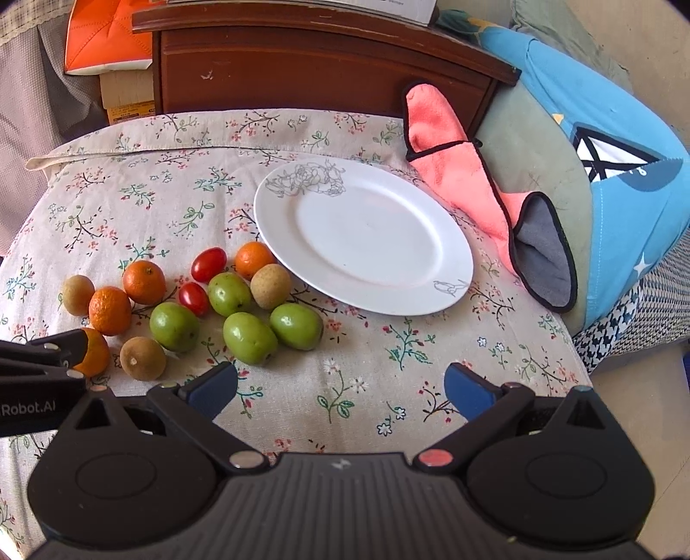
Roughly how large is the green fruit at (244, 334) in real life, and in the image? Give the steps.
Actual span: about 3.5 cm
Endpoints: (227, 317), (268, 358)
Span in pixels = sqrt((268 - 227)^2 + (358 - 317)^2) = 58 px
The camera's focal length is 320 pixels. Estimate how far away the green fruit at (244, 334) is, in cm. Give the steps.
Depth = focal length * actual span / span in pixels = 320 * 3.5 / 58 = 19.3 cm
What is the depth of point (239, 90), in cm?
32.1
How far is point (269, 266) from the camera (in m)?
0.204
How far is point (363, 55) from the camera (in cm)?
30.7
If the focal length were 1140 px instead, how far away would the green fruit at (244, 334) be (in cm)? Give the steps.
Depth = focal length * actual span / span in pixels = 1140 * 3.5 / 58 = 68.8 cm
